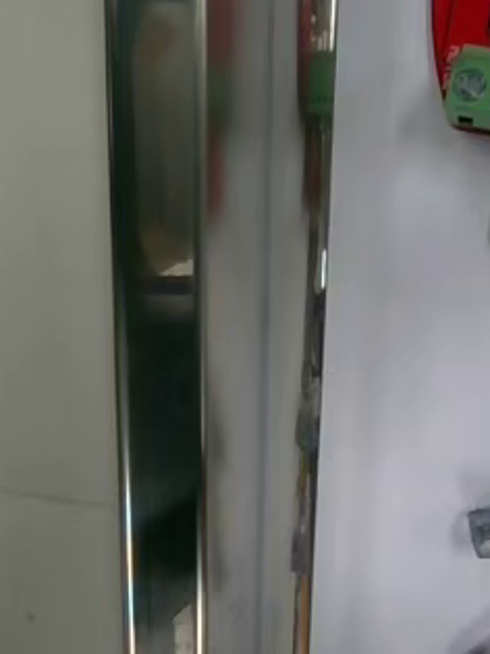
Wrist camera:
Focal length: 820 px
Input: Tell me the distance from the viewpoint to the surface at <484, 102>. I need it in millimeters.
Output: Around 101mm
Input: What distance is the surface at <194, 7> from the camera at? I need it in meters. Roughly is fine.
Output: Around 0.09m
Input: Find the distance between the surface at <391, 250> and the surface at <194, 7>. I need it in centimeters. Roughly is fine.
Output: Around 5cm
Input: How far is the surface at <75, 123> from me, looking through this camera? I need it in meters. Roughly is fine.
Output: Around 0.13m
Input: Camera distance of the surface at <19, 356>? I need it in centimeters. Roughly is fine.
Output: Around 14cm
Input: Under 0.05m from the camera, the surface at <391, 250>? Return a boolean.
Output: False
